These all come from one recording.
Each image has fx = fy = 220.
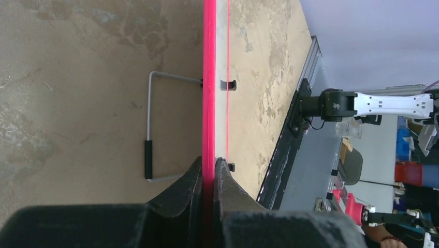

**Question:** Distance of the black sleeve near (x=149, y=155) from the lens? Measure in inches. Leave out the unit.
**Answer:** 12.0

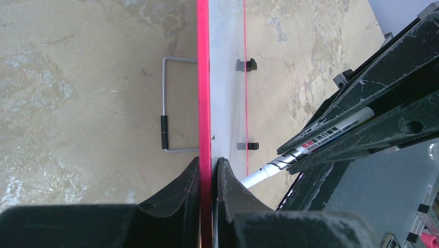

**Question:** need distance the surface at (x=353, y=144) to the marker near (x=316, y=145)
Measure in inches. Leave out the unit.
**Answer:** 0.9

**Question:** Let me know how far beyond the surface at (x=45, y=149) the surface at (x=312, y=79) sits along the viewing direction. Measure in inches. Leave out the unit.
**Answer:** 9.4

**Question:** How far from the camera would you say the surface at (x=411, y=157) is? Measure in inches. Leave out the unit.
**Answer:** 28.9

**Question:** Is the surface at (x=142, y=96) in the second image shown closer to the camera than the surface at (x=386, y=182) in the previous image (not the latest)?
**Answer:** Yes

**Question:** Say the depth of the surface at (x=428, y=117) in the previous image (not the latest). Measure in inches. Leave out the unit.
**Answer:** 22.3

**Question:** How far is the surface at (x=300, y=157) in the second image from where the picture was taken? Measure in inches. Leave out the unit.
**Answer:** 6.4

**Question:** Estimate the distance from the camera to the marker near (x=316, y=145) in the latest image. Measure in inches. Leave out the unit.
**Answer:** 6.3

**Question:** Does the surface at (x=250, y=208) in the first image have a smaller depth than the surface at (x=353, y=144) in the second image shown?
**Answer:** Yes

